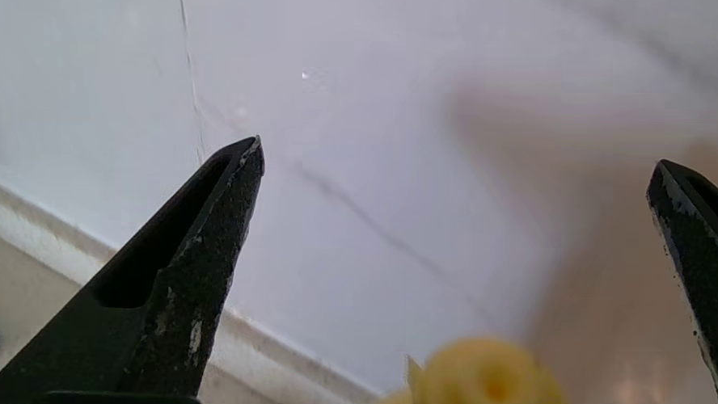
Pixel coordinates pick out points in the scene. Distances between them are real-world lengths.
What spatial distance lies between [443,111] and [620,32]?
0.065m

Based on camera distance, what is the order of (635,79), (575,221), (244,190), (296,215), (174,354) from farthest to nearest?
1. (296,215)
2. (575,221)
3. (635,79)
4. (244,190)
5. (174,354)

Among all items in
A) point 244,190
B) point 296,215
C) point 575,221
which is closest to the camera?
point 244,190

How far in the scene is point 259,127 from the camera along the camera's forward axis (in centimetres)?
23.9

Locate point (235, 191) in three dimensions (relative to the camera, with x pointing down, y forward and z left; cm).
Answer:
(-0.2, 11.1, 2.5)

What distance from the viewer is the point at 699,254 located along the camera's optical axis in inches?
3.71

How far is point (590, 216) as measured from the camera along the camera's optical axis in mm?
180

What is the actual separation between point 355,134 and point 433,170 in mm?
35

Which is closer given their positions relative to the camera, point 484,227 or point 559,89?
point 559,89

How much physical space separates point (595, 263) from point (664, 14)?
0.302ft

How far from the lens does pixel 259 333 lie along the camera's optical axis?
330 millimetres

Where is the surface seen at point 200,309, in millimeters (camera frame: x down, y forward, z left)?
(18, 93, 27)

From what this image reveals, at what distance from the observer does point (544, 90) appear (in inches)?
6.46

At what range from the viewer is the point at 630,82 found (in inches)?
5.87

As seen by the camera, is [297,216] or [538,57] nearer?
[538,57]

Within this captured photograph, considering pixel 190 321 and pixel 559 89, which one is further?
pixel 559 89

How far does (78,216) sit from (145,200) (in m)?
0.085

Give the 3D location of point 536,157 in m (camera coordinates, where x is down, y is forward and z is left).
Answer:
(-0.016, 0.178, -0.062)

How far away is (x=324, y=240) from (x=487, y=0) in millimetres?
142

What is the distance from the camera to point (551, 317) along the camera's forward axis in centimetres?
21.4

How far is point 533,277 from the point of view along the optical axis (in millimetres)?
209

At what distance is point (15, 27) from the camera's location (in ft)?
0.954

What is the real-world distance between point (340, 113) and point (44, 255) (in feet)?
0.976
